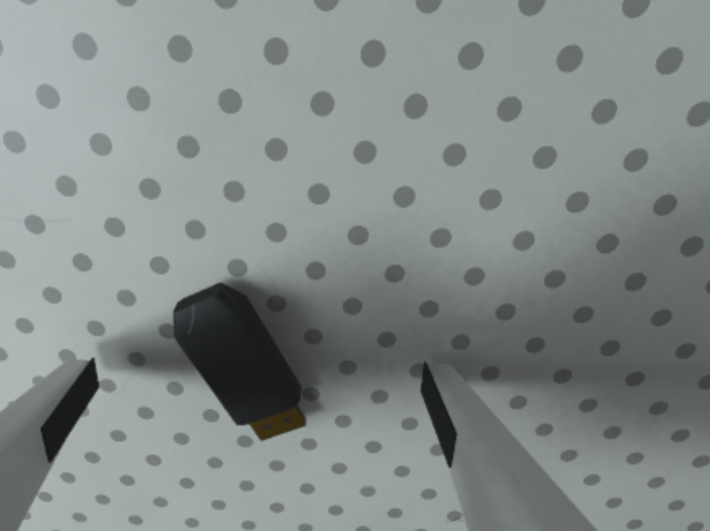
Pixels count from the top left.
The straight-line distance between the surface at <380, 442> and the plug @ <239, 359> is 5.3 centimeters.
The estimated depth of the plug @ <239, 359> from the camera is 12.5 centimeters.
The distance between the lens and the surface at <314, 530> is 16.8 centimeters.
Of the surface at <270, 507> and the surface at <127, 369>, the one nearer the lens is the surface at <127, 369>.
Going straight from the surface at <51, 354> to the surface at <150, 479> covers 5.2 centimeters.
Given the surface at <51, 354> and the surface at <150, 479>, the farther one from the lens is the surface at <150, 479>.
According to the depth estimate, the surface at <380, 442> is 15.2 centimeters from the camera.
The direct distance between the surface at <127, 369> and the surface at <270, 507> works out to 6.6 centimeters.
